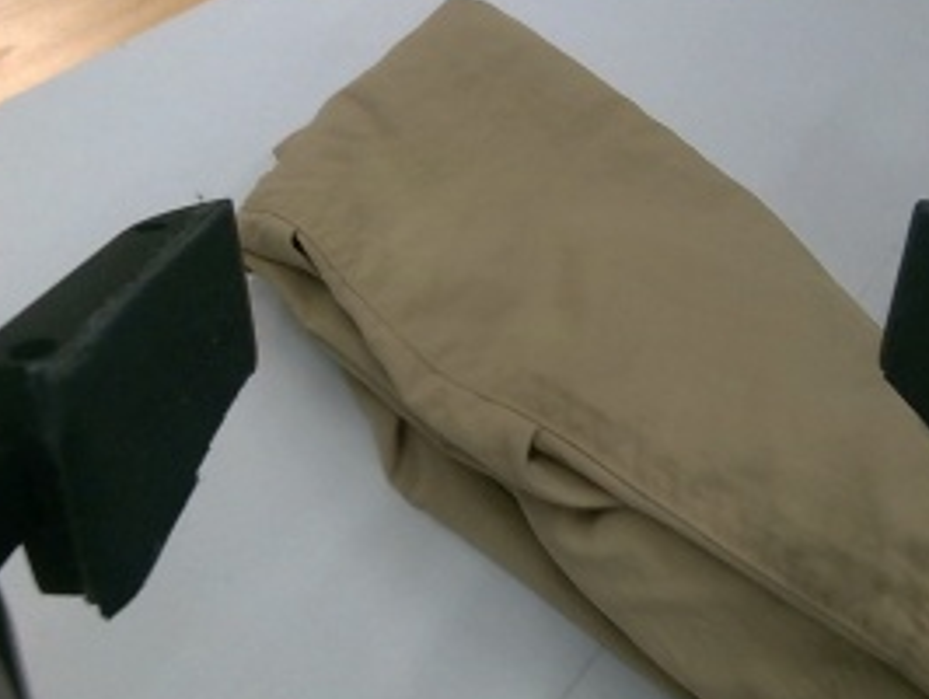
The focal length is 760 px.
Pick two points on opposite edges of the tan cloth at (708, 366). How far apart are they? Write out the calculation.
Actual size ≈ 13.0 cm
Edges: (535, 588), (802, 246)
Size in the image = √((802 - 535)² + (588 - 246)²) = 434 px
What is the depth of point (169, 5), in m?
0.368
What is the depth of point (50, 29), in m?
0.349
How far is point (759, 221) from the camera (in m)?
0.242
